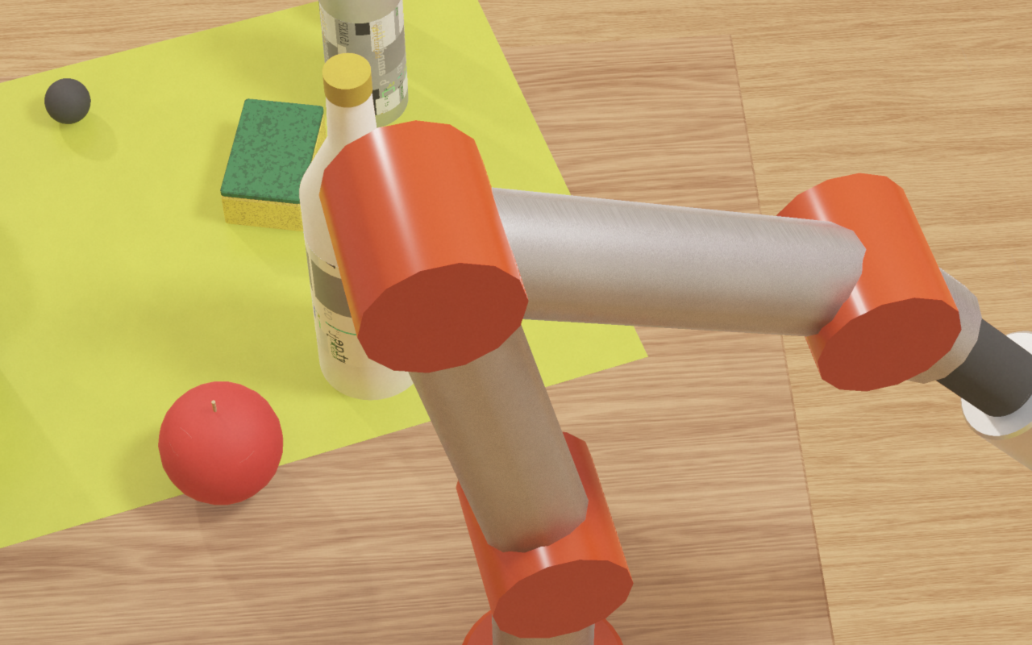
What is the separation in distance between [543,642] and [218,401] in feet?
0.992

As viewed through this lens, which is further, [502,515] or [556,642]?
[556,642]

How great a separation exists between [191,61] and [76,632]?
20.06 inches

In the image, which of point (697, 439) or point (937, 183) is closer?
point (697, 439)

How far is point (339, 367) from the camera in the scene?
170.9 centimetres

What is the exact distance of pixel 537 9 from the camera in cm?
320.1

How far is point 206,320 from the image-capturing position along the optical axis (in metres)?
1.774

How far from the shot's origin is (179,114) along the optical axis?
189.1 centimetres

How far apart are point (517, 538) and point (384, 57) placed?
55.8 cm

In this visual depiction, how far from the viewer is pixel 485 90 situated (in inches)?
74.96

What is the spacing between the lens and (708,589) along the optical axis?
1639mm

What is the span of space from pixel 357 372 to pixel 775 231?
476 mm

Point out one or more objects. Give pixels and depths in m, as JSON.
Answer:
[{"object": "ball", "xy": [67, 101], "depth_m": 1.859}]

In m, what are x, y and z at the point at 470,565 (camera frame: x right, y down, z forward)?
(-0.031, 0.163, 1.651)

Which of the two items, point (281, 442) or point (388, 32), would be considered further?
point (388, 32)

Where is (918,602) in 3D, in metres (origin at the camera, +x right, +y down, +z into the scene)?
(0.438, 0.304, 2.671)

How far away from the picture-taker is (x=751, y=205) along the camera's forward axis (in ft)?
6.020

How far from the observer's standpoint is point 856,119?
3084 millimetres
